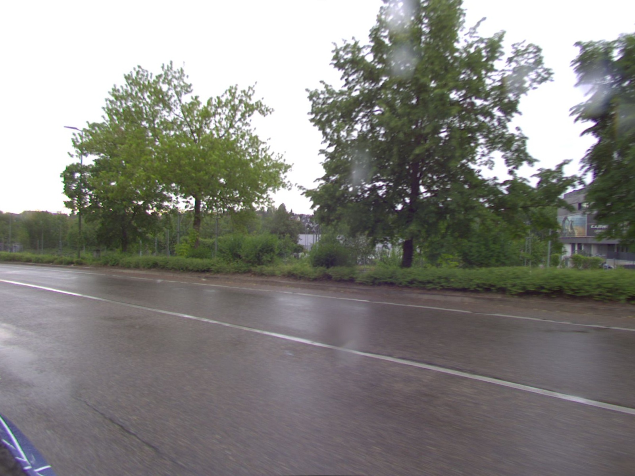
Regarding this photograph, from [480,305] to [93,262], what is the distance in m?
19.7

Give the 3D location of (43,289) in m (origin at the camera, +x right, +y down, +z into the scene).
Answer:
(-7.90, 1.44, 11.59)

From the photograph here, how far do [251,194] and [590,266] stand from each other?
14425 millimetres

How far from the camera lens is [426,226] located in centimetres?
1024

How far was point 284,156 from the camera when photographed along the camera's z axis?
21.1m

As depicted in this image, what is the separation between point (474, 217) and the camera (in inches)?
456

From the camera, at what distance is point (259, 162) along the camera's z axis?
21385 mm

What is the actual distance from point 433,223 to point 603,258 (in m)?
59.7

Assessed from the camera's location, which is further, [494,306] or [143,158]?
[143,158]

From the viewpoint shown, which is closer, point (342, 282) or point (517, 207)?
point (342, 282)

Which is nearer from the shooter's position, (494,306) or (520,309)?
(520,309)

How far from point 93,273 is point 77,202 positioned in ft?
25.0

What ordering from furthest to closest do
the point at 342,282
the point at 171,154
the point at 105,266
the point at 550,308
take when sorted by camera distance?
the point at 105,266
the point at 171,154
the point at 342,282
the point at 550,308

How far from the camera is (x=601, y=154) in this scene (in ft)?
33.5

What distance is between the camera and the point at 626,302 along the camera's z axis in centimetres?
705

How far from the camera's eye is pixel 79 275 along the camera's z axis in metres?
16.2

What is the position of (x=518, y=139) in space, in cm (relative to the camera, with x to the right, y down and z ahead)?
(506, -242, 987)

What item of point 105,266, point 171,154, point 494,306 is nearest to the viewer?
point 494,306

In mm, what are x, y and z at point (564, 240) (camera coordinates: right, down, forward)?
(7023, 72, 11117)

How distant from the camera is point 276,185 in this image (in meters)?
18.8

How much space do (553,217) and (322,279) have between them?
23.2ft

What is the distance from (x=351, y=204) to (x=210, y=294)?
14.4 feet

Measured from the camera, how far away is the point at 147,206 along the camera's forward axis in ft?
73.8
